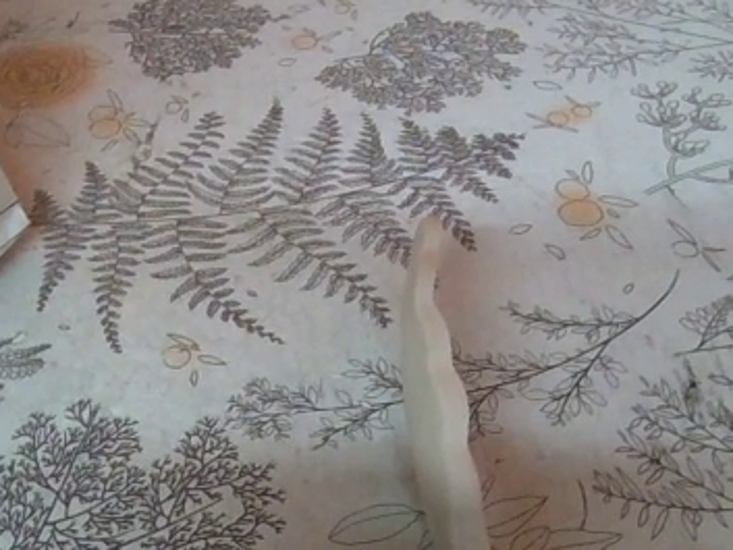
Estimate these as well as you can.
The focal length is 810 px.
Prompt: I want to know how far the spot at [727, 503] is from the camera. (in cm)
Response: roughly 18.7 cm

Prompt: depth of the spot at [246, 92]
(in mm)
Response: roughly 282 mm

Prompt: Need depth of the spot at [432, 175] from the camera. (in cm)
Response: roughly 25.6 cm

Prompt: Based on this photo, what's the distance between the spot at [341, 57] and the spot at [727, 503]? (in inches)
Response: roughly 7.5 in

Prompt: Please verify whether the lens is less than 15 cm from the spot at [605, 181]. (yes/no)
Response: no

